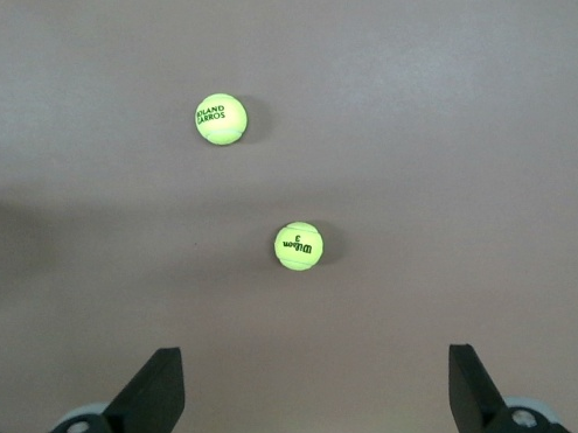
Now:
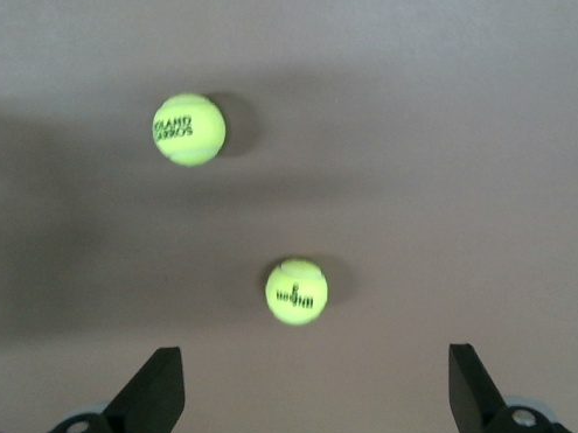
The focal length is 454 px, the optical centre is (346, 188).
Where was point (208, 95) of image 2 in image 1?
[235, 96]
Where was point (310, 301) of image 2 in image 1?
[309, 248]
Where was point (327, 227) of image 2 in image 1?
[322, 197]
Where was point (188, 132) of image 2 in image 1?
[222, 116]
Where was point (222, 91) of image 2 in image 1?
[246, 95]
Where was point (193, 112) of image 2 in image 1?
[225, 103]
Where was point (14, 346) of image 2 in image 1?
[69, 305]
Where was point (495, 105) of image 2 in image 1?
[443, 100]
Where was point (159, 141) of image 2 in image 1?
[200, 124]
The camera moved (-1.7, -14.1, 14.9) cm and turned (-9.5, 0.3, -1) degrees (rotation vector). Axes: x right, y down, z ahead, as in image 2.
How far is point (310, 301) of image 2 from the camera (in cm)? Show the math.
Match in image 1: (309, 248)
Lens distortion: small
Without the rotation = (309, 248) rotated by (9.5, -0.3, 1) degrees = (307, 172)
Disparity in y = 172 - 301 = -129 px
Pixels from centre = 172 - 188 = -16 px
Depth = (focal length * move down - pixels from centre * move ahead) / disparity = (454 * (-14.1) - (-16) * 14.9) / (-129) = (-6401.4 - (-238.4)) / (-129) = -6163 / (-129) = 47.8 cm
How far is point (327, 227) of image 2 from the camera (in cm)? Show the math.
Match in image 1: (322, 197)
Lens distortion: small
Without the rotation = (322, 197) rotated by (9.5, -0.3, 1) degrees = (320, 121)
Disparity in y = 121 - 227 = -106 px
Pixels from centre = 121 - 188 = -67 px
Depth = (focal length * move down - pixels from centre * move ahead) / disparity = (454 * (-14.1) - (-67) * 14.9) / (-106) = (-6401.4 - (-998.3)) / (-106) = -5403.1 / (-106) = 51.0 cm
